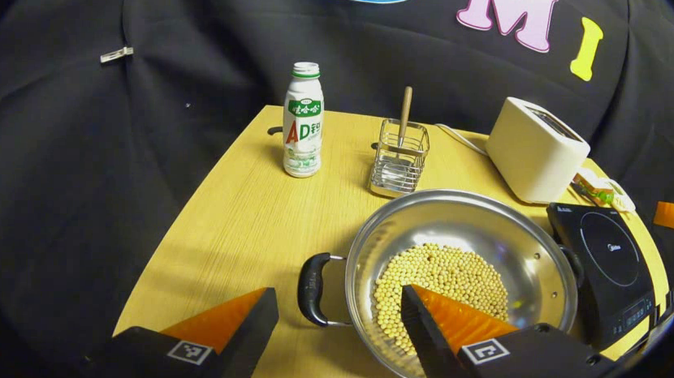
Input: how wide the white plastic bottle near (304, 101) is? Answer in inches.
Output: about 2.3in
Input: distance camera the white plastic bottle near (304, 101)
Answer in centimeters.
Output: about 35.4cm
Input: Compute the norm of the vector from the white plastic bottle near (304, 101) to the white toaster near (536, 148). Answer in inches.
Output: about 16.8in
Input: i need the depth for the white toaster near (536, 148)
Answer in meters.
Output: about 0.384m
